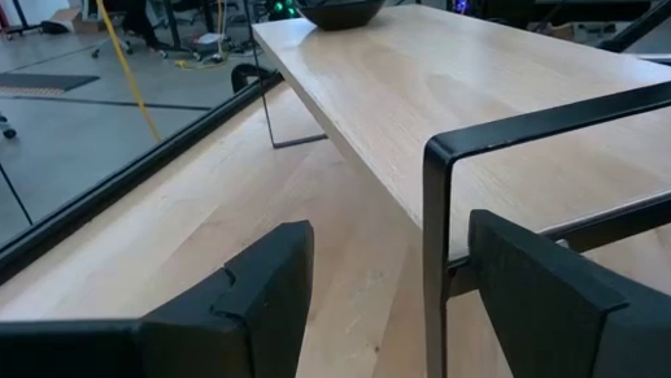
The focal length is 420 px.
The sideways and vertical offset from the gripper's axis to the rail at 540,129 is 0.039 metres right and 0.024 metres up.
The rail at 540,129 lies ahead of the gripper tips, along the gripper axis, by 0.006 metres.
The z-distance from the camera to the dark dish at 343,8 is 0.383 metres.
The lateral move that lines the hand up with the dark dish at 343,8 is 0.016 metres left.
